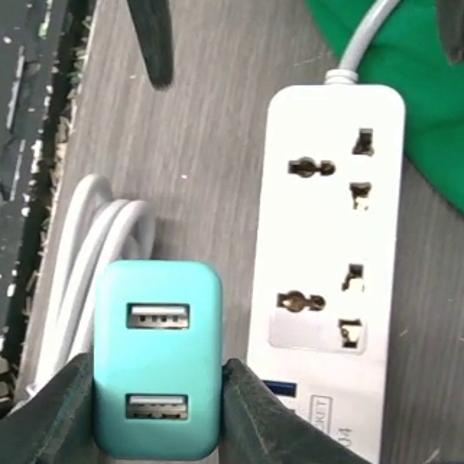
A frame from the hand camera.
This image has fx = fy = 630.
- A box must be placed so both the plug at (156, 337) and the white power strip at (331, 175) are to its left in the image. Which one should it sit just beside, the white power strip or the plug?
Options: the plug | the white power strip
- the white power strip
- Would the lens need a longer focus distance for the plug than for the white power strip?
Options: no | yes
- no
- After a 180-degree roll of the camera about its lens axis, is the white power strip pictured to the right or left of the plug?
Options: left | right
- left
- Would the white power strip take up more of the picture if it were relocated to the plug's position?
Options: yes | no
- yes
